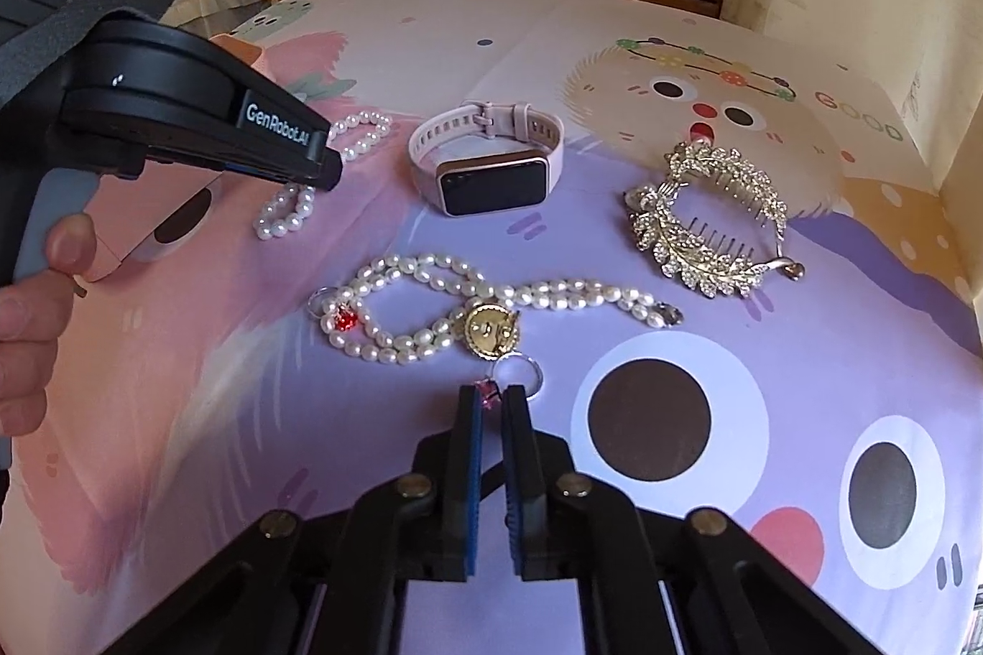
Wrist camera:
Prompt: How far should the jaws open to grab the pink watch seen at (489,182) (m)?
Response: 0.067 m

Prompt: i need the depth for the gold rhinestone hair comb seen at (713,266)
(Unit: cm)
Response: 14.9 cm

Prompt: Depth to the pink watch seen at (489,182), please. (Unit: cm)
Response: 16.4 cm

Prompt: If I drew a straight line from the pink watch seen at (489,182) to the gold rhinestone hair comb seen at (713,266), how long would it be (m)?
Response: 0.090 m

